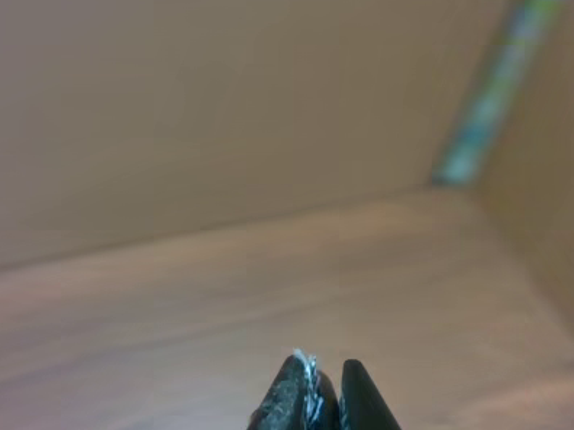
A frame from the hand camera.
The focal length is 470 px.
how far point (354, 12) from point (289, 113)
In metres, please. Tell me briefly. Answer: It's about 0.152 metres.
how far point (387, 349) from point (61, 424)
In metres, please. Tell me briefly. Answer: It's about 0.395 metres.
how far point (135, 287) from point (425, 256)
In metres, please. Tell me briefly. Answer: It's about 0.432 metres.
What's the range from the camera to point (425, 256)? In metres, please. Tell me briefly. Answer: It's roughly 0.730 metres from the lens.
